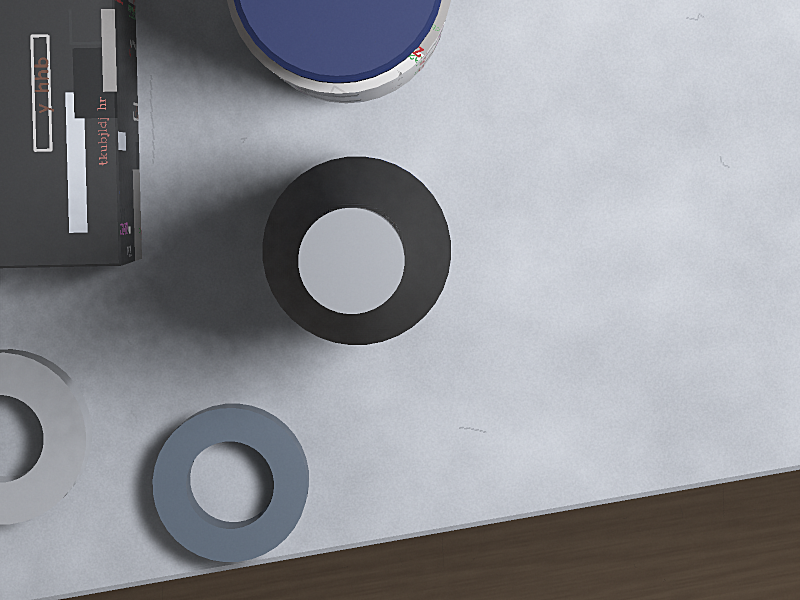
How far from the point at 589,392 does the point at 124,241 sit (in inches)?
7.30

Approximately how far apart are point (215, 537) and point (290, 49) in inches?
8.58

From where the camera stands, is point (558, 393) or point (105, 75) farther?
point (558, 393)

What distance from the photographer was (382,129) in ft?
3.206

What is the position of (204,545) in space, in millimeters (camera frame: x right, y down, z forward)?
(-71, 89, 966)

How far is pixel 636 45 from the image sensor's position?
976 millimetres

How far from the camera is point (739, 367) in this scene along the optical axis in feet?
3.220

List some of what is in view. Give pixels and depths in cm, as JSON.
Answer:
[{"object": "bottle", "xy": [356, 250], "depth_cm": 74.8}]

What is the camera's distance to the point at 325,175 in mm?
829

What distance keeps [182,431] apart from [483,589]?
854 millimetres

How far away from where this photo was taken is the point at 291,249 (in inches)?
31.97

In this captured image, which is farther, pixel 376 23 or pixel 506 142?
pixel 506 142

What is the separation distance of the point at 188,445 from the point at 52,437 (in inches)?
1.95

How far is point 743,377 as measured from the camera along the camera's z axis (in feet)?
3.221

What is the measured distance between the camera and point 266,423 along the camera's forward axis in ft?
3.161

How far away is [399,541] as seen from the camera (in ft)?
5.879

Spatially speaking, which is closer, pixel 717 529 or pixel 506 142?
pixel 506 142

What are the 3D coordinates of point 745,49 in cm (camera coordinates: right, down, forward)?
(12.7, -9.2, 97.6)
